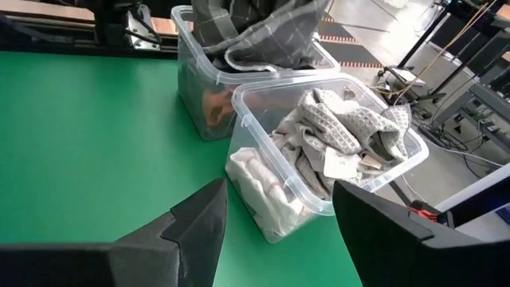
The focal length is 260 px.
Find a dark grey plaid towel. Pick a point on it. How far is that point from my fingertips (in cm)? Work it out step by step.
Where the fingertips would meet: at (282, 187), depth ~ 10.9 cm
Dark grey plaid towel: at (252, 32), depth ~ 28.6 cm
Forward = object depth - fingertip depth = 28.6 - 10.9 = 17.7 cm
Right of the fingertips ~ -1.6 cm
Down from the fingertips ~ -14.1 cm
Distance = sqrt(forward**2 + right**2 + down**2) = sqrt(17.7**2 + (-1.6)**2 + (-14.1)**2) = 22.7 cm
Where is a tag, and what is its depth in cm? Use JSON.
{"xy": [340, 164], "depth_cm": 24.2}
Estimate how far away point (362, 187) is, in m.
0.22
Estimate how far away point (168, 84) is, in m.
0.45
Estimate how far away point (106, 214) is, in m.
0.28
